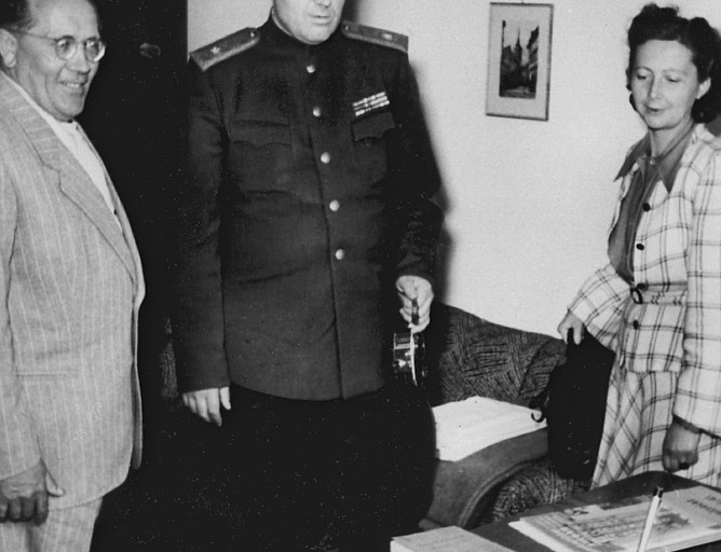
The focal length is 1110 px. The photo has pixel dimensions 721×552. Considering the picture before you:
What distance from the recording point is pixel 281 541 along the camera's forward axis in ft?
9.93

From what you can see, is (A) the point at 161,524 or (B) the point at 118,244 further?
(A) the point at 161,524

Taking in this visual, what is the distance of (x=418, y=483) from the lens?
3045 millimetres

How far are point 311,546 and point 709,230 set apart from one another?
1.37 meters

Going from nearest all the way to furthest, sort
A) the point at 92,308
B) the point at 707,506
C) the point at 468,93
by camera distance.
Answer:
the point at 707,506 < the point at 92,308 < the point at 468,93

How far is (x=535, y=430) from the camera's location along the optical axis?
124 inches

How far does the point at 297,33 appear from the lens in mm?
2788

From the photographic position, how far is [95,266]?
8.12 ft

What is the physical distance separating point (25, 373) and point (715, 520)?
1427 millimetres

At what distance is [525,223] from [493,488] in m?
0.90

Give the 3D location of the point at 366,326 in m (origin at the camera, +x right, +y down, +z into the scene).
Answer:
(0.02, 0.13, 2.88)

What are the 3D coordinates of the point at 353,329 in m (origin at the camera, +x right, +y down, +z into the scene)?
(-0.02, 0.14, 2.86)

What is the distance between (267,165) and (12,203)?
659mm

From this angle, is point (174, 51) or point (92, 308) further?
point (174, 51)

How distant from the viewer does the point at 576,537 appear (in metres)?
1.90

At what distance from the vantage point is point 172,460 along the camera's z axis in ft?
11.6

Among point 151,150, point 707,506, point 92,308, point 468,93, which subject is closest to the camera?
point 707,506

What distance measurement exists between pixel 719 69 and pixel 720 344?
0.71m

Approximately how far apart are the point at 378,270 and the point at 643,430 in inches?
30.9

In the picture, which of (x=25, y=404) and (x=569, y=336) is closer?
(x=25, y=404)

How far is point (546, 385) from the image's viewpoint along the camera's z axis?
3.20 metres

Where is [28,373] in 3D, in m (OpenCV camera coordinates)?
(-0.70, 0.21, 2.38)

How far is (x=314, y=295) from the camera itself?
2.81 m
